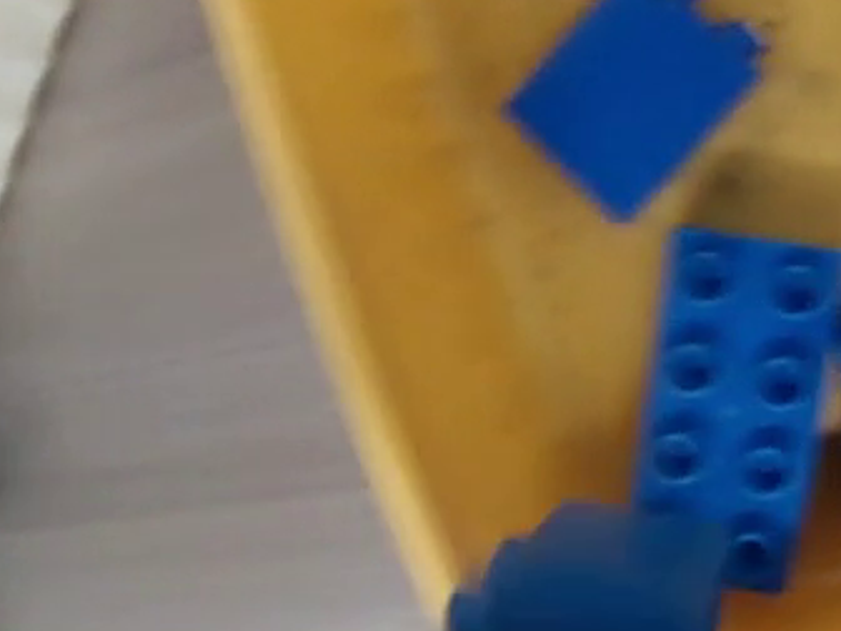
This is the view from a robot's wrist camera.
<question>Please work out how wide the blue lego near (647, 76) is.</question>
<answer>3.8 cm</answer>
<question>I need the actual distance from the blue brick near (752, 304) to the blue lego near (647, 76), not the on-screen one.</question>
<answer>4.5 cm</answer>
